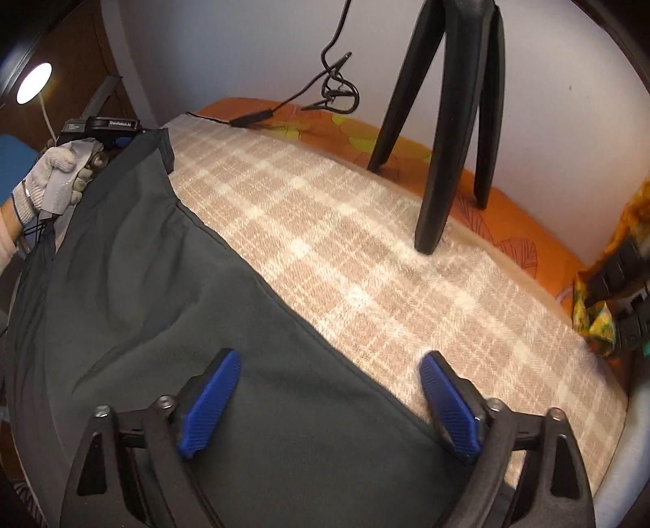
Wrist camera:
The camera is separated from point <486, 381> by 9.7 cm.
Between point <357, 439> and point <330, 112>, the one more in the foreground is point <357, 439>.
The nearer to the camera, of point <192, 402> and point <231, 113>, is point <192, 402>.
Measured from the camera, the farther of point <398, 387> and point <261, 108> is point <261, 108>.
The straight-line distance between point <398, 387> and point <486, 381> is 4.5 cm.
